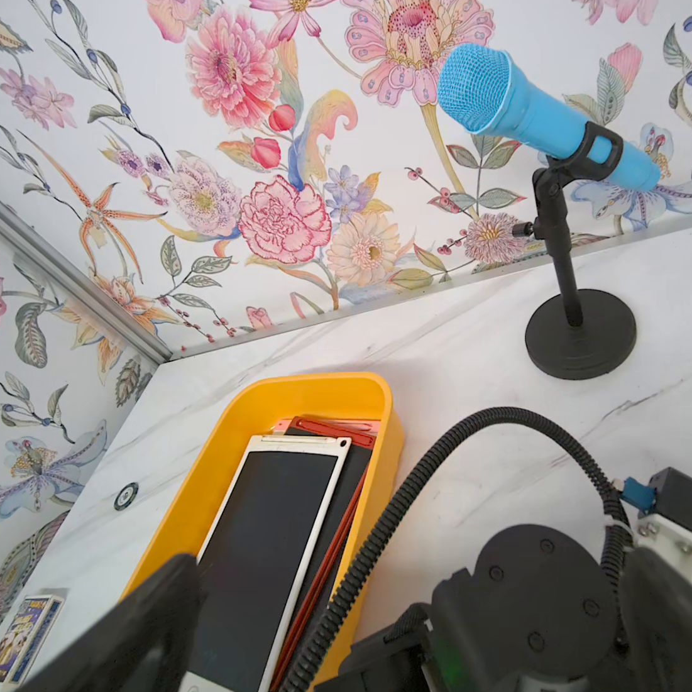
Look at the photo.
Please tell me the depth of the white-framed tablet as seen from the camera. 17.1 inches.
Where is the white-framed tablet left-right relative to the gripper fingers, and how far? Left 6.3 inches.
